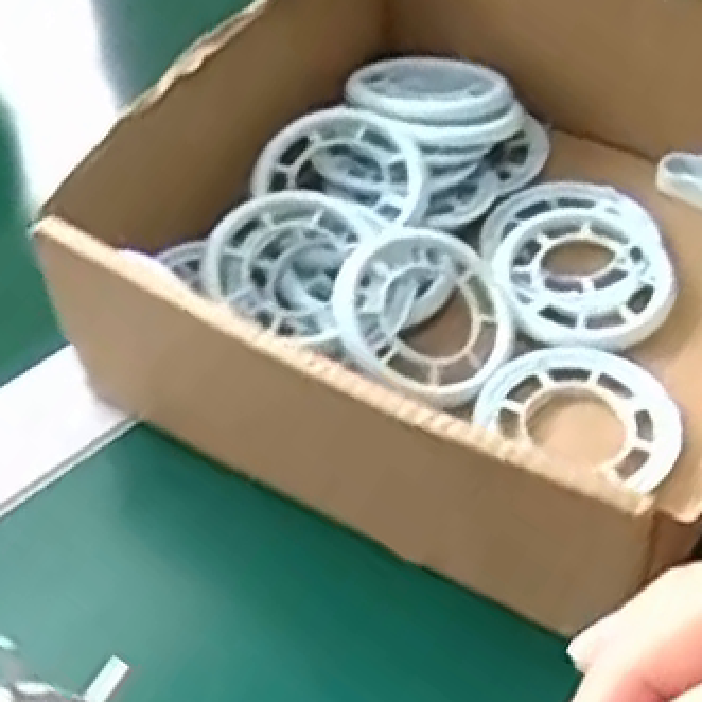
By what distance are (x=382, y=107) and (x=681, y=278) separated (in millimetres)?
113

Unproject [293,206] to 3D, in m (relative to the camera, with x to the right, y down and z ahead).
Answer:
(-0.018, -0.045, 0.399)

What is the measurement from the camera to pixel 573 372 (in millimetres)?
384

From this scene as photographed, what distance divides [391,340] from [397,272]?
0.02 meters

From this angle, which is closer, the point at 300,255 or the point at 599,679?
the point at 599,679

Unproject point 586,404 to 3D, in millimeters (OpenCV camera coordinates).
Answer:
(71, 16, 379)

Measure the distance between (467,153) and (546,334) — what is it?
0.07m

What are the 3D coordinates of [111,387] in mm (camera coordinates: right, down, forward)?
(-71, 11, 379)

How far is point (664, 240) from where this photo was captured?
1.372ft

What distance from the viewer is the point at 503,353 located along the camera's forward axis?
15.39 inches

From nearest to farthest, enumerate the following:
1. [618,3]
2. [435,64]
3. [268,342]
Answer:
[268,342]
[618,3]
[435,64]

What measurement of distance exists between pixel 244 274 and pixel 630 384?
122 mm

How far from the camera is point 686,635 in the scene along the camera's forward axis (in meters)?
0.22

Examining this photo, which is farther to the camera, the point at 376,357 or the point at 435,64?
the point at 435,64

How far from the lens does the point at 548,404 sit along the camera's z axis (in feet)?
1.25

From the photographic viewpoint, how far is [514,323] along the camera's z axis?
0.40m

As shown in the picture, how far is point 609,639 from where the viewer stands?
0.24 m

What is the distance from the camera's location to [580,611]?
330 mm

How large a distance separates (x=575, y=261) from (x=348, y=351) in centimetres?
9.0

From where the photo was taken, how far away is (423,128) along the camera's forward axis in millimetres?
420

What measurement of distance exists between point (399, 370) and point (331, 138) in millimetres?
91

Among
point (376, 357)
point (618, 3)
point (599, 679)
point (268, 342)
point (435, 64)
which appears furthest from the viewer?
point (435, 64)

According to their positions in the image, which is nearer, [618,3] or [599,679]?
[599,679]
